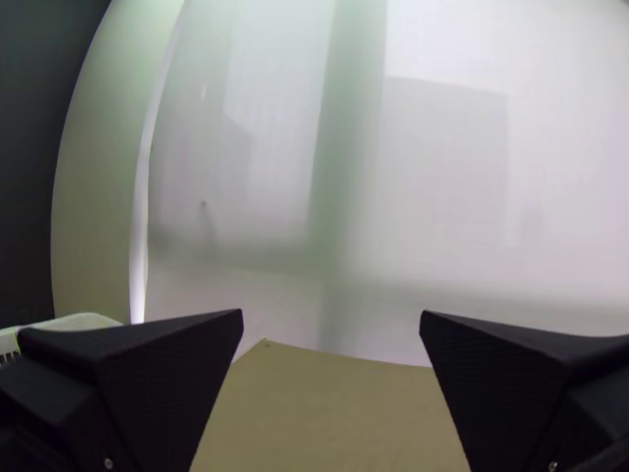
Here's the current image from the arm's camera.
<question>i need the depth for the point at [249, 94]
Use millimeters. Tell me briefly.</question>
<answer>About 652 mm.</answer>
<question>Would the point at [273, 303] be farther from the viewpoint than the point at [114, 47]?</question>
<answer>no</answer>
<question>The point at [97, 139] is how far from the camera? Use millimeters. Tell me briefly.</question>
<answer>Its depth is about 764 mm.</answer>
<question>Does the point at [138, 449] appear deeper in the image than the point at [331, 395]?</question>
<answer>no</answer>
